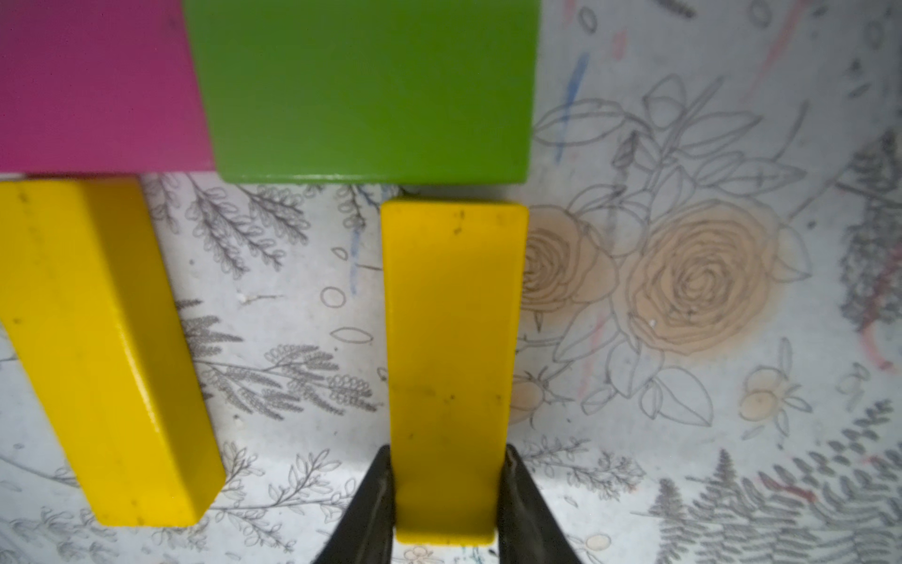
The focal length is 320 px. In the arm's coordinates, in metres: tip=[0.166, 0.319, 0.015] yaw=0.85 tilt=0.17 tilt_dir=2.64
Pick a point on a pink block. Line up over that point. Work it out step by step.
Pink block: at (101, 108)
Going straight down, the gripper lands at: (448, 462)
Gap right in the image ≈ -0.064 m
Gap up in the image ≈ 0.086 m
Image right, in the arm's axes = (cos(yaw), sin(yaw)) = (cos(0.85), sin(0.85)) = (0.660, 0.751)
Image up, in the arm's axes = (-sin(yaw), cos(yaw)) = (-0.751, 0.660)
Move = gap right * image right + gap up * image up = -0.064 * (0.660, 0.751) + 0.086 * (-0.751, 0.660) = (-0.107, 0.009) m
Goal = tip + move = (0.166, 0.319) + (-0.107, 0.009) = (0.059, 0.328) m
Distance to move = sqrt((-0.107)^2 + 0.009^2) = 0.107 m
Lined up to begin with (within 0.02 m)? 0.107 >= 0.02, so no
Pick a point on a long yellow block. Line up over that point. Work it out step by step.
Long yellow block: at (89, 318)
Going straight down, the gripper lands at: (448, 462)
Gap right in the image ≈ -0.082 m
Gap up in the image ≈ 0.046 m
Image right, in the arm's axes = (cos(yaw), sin(yaw)) = (cos(0.85), sin(0.85)) = (0.660, 0.751)
Image up, in the arm's axes = (-sin(yaw), cos(yaw)) = (-0.751, 0.660)
Move = gap right * image right + gap up * image up = -0.082 * (0.660, 0.751) + 0.046 * (-0.751, 0.660) = (-0.089, -0.031) m
Goal = tip + move = (0.166, 0.319) + (-0.089, -0.031) = (0.077, 0.288) m
Distance to move = sqrt((-0.089)^2 + (-0.031)^2) = 0.094 m
Lined up to begin with (within 0.02 m)? 0.094 >= 0.02, so no
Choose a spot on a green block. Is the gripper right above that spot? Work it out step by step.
Green block: at (349, 90)
Going straight down, the gripper lands at: (448, 462)
Gap right in the image ≈ -0.018 m
Gap up in the image ≈ 0.090 m
Image right, in the arm's axes = (cos(yaw), sin(yaw)) = (cos(0.85), sin(0.85)) = (0.660, 0.751)
Image up, in the arm's axes = (-sin(yaw), cos(yaw)) = (-0.751, 0.660)
Move = gap right * image right + gap up * image up = -0.018 * (0.660, 0.751) + 0.090 * (-0.751, 0.660) = (-0.079, 0.046) m
Goal = tip + move = (0.166, 0.319) + (-0.079, 0.046) = (0.087, 0.365) m
Distance to move = sqrt((-0.079)^2 + 0.046^2) = 0.091 m
Lined up (within 0.02 m)? 0.091 >= 0.02, so no
